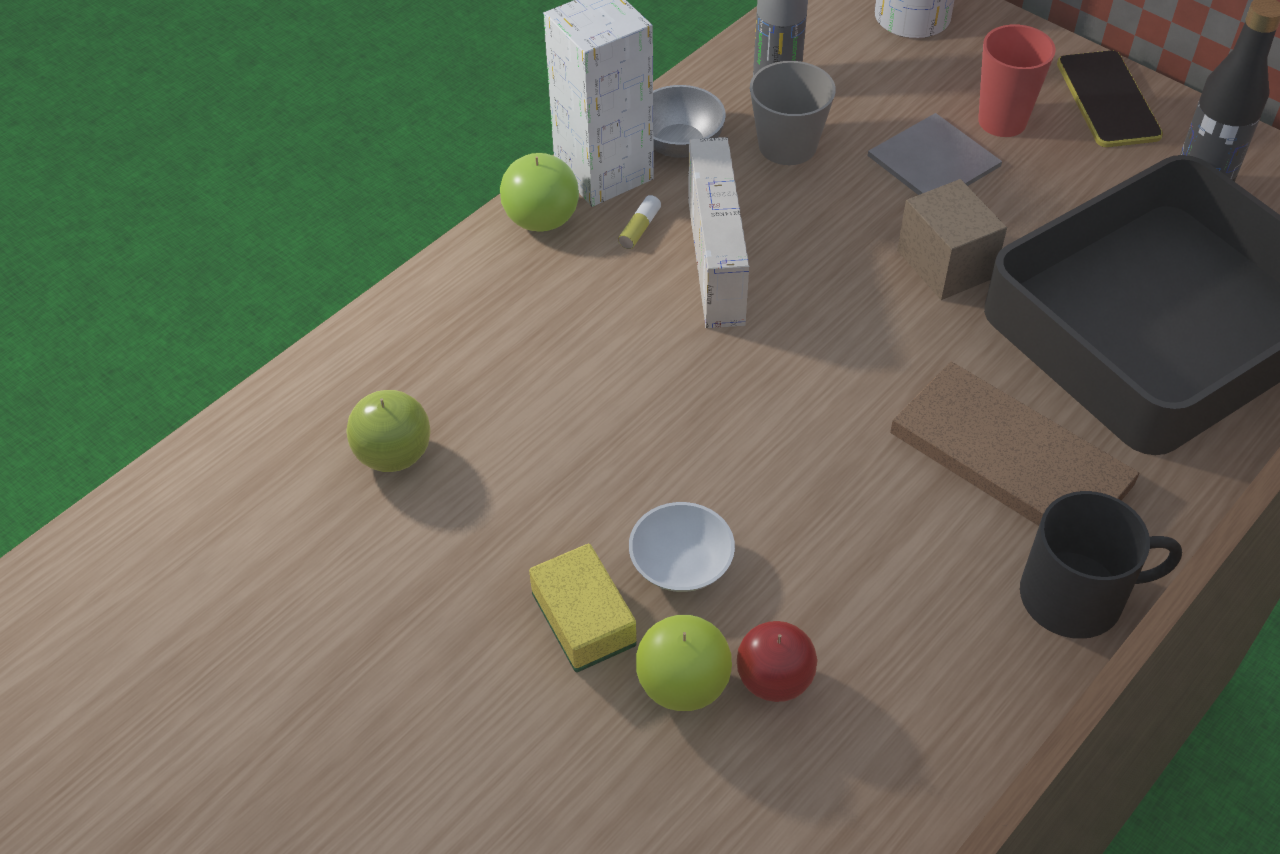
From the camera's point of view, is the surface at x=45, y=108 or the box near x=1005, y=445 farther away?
surface at x=45, y=108
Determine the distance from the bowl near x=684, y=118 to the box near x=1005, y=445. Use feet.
1.8
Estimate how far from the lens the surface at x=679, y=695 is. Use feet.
3.8
